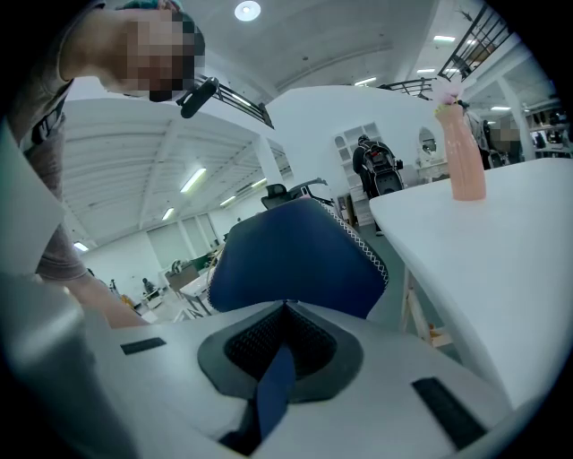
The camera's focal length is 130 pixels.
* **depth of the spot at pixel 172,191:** 304.5cm
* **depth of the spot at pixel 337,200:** 242.4cm
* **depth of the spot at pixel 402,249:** 10.5cm
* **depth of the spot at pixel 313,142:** 268.2cm
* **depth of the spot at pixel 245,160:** 357.7cm
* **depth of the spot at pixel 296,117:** 264.5cm
